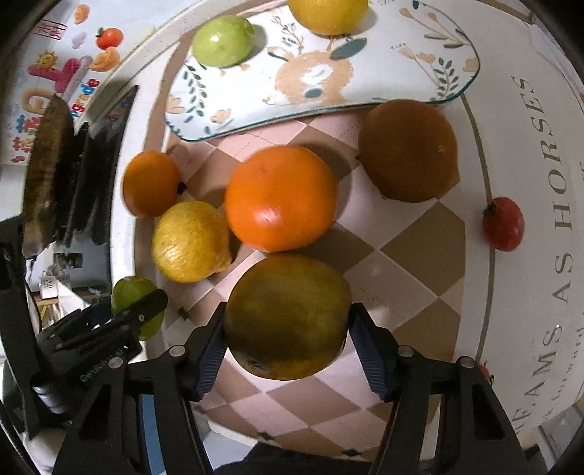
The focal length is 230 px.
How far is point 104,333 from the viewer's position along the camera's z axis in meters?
0.092

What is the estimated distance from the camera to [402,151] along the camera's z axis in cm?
8.1

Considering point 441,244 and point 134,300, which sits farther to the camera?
point 134,300

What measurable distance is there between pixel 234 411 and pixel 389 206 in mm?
225

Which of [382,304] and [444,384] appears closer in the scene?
[444,384]

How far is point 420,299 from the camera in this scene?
12.1 cm

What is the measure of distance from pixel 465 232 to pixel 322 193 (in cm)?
9.5

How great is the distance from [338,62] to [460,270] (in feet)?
0.565

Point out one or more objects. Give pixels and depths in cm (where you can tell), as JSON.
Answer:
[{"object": "bright orange round fruit", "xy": [281, 199], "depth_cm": 10.2}, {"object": "small red tomato-like fruit", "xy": [503, 224]}, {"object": "pale green round fruit", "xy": [223, 40]}, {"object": "yellow lemon-like fruit", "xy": [328, 14]}, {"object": "dark brown orange-shaped fruit", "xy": [408, 149], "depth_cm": 8.0}, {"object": "big dull olive-brown round fruit", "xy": [287, 318], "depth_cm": 8.2}]

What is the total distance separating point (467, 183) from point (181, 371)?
0.582ft

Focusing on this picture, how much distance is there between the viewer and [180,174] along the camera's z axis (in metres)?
0.192

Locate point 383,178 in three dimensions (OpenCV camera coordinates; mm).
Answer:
(43, -32, 94)

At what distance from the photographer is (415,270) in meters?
0.122

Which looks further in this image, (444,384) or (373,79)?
(373,79)

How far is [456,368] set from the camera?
0.057 metres

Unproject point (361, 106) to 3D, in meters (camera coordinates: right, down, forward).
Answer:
(0.041, -0.082, 0.108)

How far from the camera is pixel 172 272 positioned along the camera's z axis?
0.131 metres

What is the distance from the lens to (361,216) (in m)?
0.134
